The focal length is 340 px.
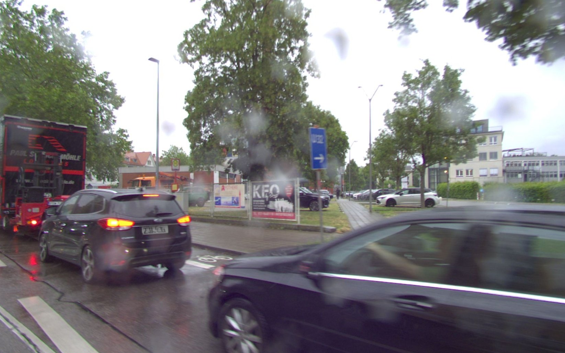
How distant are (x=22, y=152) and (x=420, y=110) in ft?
65.7

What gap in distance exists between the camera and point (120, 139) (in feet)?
91.4

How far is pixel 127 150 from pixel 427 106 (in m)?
23.4

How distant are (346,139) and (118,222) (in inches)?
1405

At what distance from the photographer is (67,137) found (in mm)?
12169

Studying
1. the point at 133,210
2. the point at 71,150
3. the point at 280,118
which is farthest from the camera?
the point at 280,118

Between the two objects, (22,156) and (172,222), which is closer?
(172,222)

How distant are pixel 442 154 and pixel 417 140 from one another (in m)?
1.71

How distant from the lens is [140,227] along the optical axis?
214 inches

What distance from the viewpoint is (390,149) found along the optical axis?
898 inches

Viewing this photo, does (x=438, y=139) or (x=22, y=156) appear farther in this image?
(x=438, y=139)

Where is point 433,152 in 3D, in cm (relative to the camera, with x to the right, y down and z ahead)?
(933, -146, 2209)

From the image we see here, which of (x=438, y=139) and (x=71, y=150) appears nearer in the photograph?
(x=71, y=150)

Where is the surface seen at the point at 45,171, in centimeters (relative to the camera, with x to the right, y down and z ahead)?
(-786, -18, 1088)

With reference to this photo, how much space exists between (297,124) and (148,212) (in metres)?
11.1

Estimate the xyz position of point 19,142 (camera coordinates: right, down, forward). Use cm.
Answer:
(-882, -111, 1096)

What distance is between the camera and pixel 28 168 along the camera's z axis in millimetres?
11001

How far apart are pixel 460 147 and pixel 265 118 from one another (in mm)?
12771

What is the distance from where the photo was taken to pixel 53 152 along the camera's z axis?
38.5 feet

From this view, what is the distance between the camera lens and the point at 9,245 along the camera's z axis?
10.3 meters

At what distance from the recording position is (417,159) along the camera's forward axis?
2233 cm

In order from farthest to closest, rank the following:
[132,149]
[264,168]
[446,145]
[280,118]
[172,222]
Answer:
[132,149]
[446,145]
[264,168]
[280,118]
[172,222]

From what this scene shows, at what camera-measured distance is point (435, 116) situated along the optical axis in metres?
19.7
